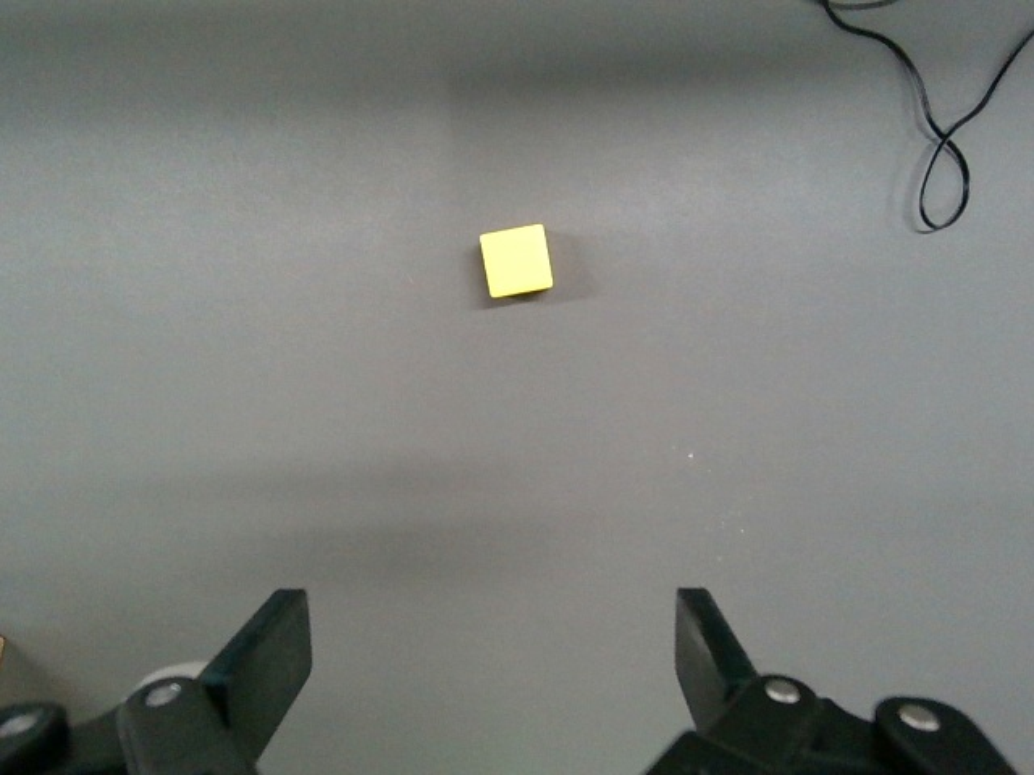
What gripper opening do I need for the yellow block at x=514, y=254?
2.0 inches

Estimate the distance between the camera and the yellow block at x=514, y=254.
19.2 inches

